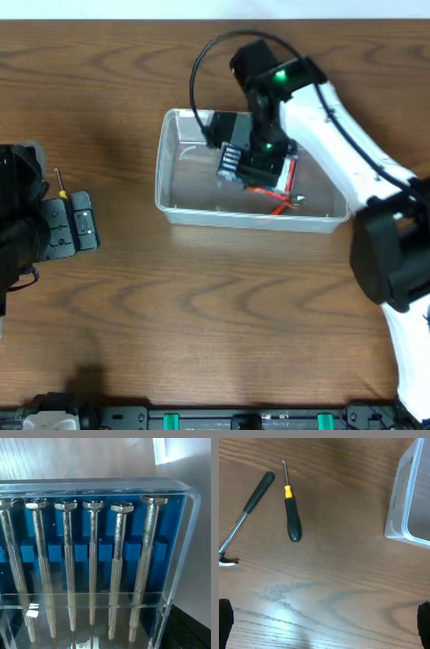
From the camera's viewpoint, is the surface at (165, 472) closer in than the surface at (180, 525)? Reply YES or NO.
NO
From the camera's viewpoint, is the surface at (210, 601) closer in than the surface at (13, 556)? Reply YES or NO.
NO
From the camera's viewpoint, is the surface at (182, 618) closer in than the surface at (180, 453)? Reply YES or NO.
YES
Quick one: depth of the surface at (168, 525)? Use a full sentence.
The estimated depth of the surface at (168, 525) from the camera is 6.8 cm.
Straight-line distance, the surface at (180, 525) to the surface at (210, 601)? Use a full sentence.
The distance of the surface at (180, 525) from the surface at (210, 601) is about 14.8 cm.
